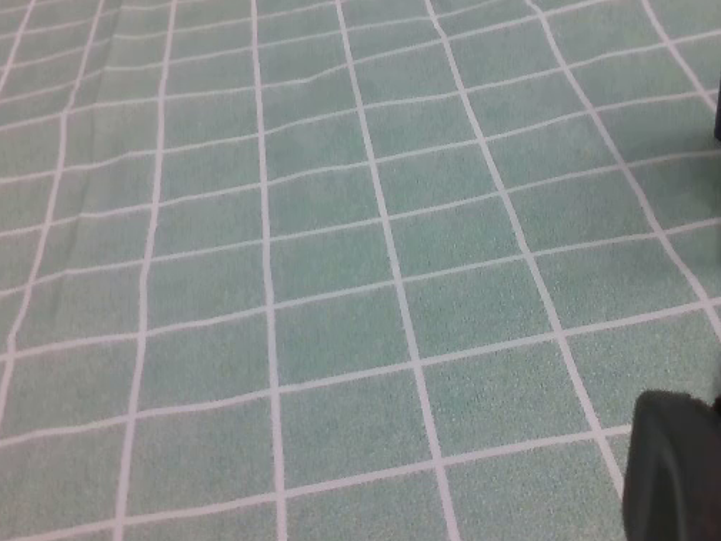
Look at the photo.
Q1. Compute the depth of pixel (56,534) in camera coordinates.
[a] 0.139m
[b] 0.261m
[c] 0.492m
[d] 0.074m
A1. b

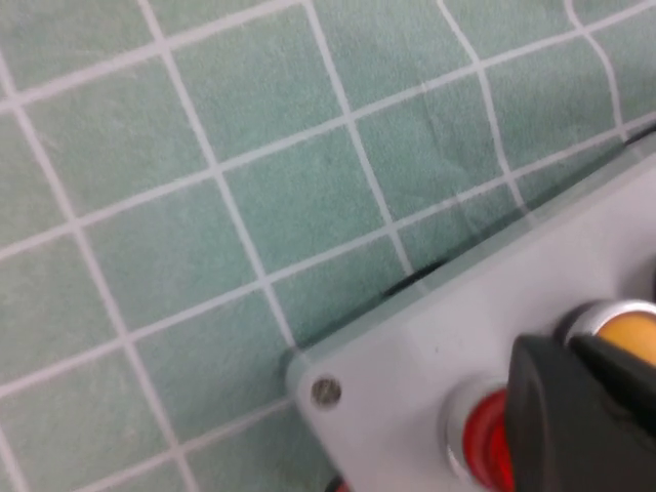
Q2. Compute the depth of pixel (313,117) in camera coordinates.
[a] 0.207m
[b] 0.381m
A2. a

